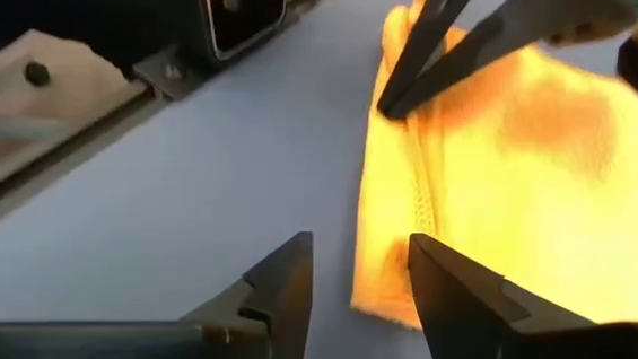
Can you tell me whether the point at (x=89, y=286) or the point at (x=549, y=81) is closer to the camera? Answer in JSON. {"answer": "point at (x=89, y=286)"}
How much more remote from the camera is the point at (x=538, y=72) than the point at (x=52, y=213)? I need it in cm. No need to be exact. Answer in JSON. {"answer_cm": 7}
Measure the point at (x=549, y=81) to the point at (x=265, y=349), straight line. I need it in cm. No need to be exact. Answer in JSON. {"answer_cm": 19}
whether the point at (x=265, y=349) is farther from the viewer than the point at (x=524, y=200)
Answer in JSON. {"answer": false}
